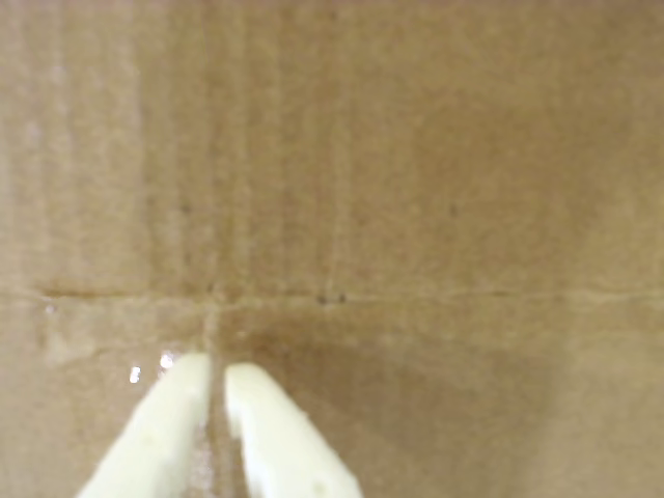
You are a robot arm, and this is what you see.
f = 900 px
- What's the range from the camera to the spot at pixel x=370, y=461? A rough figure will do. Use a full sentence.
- The camera sees the spot at pixel x=370, y=461 at a depth of 12 cm.
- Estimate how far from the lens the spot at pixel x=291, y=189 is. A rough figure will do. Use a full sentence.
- Seen from the camera, the spot at pixel x=291, y=189 lies at a depth of 11 cm.
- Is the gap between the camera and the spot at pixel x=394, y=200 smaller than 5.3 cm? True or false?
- false
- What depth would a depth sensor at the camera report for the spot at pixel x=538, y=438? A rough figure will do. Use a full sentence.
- Seen from the camera, the spot at pixel x=538, y=438 lies at a depth of 12 cm.
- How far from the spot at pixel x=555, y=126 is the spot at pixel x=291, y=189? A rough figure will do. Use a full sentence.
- Measured in 3D, the distance from the spot at pixel x=291, y=189 to the spot at pixel x=555, y=126 is 3 cm.
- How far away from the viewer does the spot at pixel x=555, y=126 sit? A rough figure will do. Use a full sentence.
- The distance from the camera to the spot at pixel x=555, y=126 is 11 cm.
